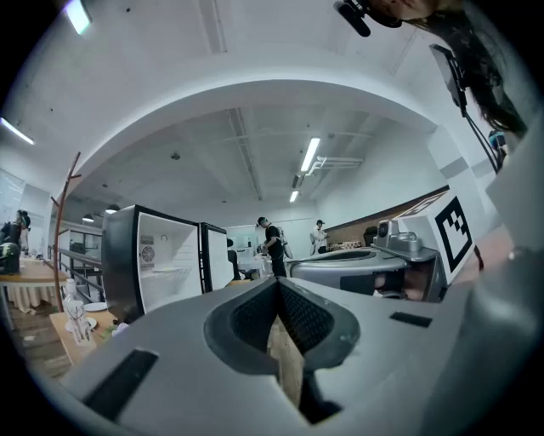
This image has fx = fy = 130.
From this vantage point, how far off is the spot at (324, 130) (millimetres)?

around 2457 mm

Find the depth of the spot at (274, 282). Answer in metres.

around 0.099 m

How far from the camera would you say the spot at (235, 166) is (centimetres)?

around 351.8 cm

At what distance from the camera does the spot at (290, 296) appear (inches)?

around 3.4 in

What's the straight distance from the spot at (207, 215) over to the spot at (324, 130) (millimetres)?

around 5115 mm

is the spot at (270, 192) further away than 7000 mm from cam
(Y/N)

N

